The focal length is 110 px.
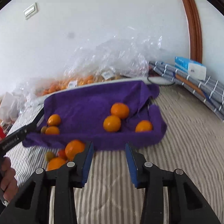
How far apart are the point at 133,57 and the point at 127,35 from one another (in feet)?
0.34

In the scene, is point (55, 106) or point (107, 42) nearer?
point (55, 106)

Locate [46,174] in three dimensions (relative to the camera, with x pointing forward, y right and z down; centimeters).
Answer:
(6.2, -5.3, 5.0)

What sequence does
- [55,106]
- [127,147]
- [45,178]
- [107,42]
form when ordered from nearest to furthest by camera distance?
[45,178] < [127,147] < [55,106] < [107,42]

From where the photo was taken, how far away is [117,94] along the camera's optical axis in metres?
0.32

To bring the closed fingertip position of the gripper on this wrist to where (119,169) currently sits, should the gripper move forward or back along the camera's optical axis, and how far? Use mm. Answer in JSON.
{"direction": "forward", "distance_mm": 29}

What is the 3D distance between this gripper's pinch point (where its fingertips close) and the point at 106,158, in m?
0.06

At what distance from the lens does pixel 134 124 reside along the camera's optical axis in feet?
0.70

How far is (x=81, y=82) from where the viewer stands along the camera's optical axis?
40.7 cm

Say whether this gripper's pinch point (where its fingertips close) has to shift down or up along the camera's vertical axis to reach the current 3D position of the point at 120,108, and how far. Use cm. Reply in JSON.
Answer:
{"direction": "up", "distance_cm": 5.1}

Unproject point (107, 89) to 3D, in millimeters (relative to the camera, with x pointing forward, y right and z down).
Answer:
(334, -14, -73)

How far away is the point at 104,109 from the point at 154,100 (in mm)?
142

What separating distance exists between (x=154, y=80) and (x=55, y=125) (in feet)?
1.10

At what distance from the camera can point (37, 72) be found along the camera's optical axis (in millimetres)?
466

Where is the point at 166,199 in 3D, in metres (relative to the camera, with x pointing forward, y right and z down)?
(0.099, 0.080, 0.125)

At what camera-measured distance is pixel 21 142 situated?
24.0 cm

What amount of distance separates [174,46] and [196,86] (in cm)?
32.8

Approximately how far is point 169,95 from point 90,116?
24.3 cm

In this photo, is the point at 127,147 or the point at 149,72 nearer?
the point at 127,147

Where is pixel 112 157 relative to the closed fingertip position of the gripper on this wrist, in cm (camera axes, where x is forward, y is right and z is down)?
(5.2, 0.4, 3.8)

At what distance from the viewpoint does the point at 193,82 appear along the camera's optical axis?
0.23 metres

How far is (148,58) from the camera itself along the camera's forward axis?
0.31 metres

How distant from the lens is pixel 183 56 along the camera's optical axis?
16.60 inches

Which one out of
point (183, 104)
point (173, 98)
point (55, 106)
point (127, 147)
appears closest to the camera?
point (127, 147)

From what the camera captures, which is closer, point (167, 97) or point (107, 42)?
point (167, 97)

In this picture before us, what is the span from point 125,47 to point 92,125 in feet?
1.04

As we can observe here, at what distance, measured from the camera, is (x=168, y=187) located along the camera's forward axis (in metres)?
0.06
